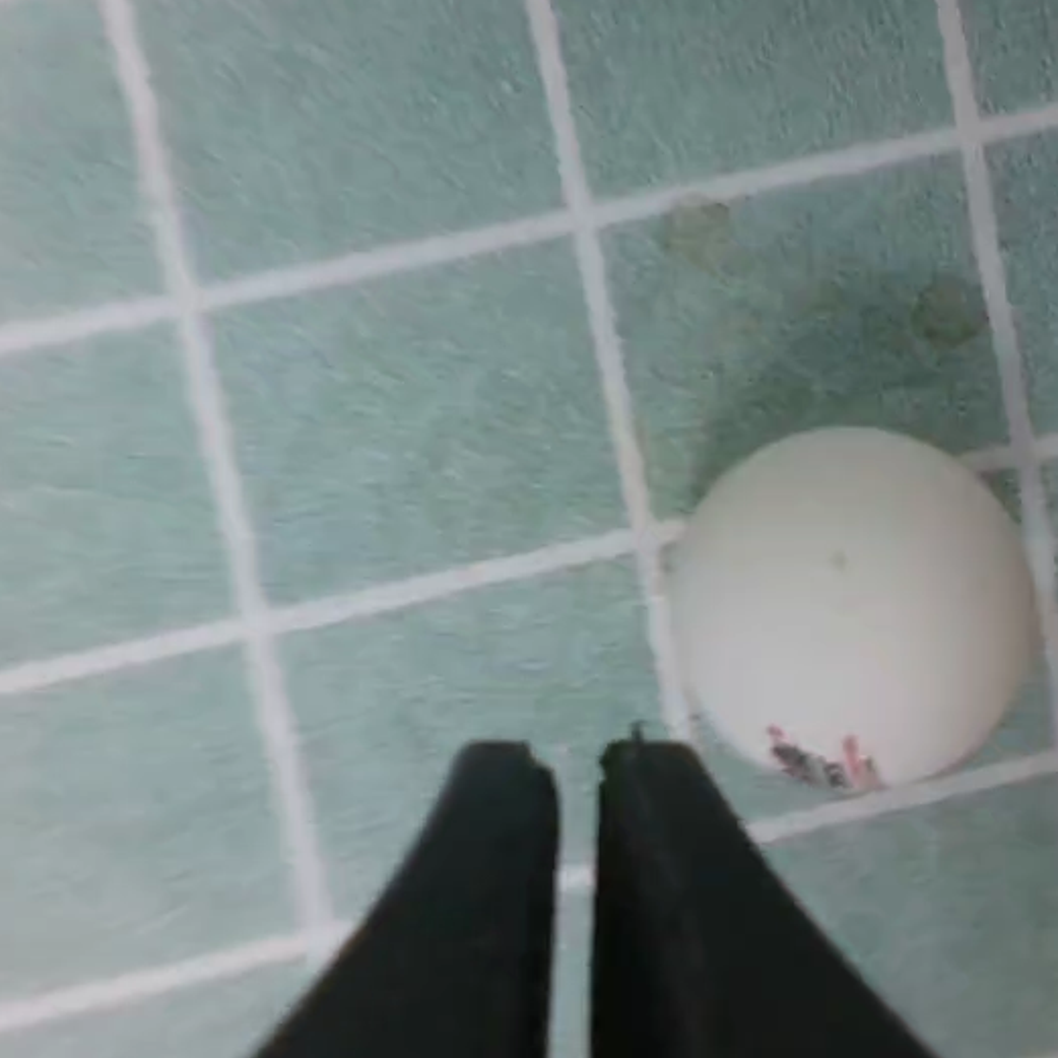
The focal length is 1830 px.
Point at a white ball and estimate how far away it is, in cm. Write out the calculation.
Pixel: (853, 608)
Opposite edges: (821, 432), (886, 785)
Size in pixels = sqrt((886 - 821)**2 + (785 - 432)**2) = 359 px
True size ~ 3.8 cm
Distance = focal length * true size / size in pixels = 1830 * 3.8 / 359 = 19.4 cm
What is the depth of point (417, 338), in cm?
21.1
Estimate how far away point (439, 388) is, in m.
0.212
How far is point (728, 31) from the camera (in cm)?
21.1
